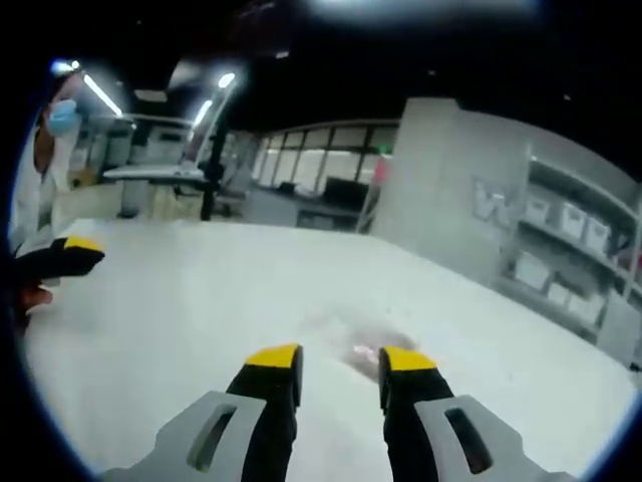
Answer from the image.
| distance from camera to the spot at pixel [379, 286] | 16.7 inches |
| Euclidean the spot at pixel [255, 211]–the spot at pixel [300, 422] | 98.8 inches |
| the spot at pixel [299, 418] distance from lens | 4.6 inches |
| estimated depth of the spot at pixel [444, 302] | 16.9 inches |
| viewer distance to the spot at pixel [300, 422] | 4.5 inches |
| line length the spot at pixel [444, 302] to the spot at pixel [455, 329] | 4.8 inches |
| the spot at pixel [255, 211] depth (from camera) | 93.4 inches |
